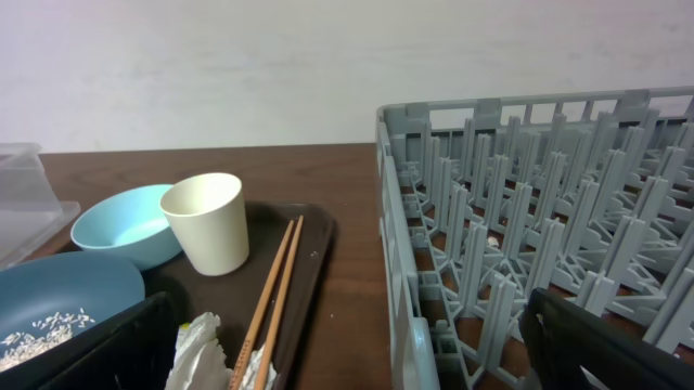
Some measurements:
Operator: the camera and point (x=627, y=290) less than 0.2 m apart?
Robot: Nope.
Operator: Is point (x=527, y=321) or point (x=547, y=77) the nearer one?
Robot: Should be point (x=527, y=321).
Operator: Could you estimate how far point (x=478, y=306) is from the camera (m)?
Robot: Somewhere near 0.283 m.
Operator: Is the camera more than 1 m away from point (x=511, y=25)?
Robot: Nope.
